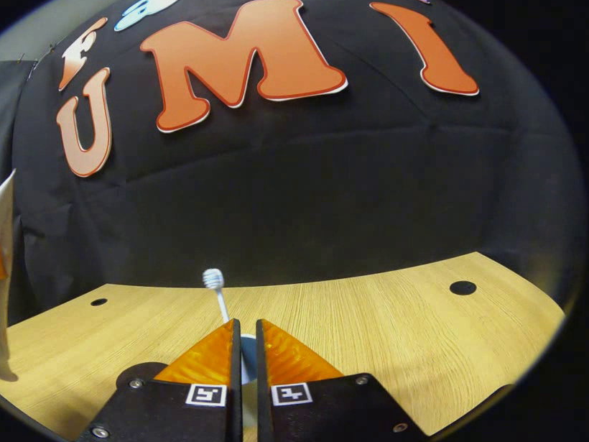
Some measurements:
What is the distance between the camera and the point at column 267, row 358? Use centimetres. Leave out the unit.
9.5
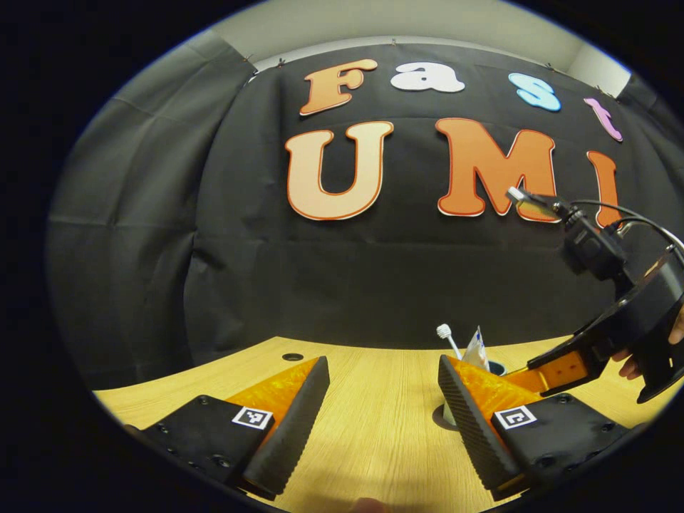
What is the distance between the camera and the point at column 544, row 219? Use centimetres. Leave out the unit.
43.6
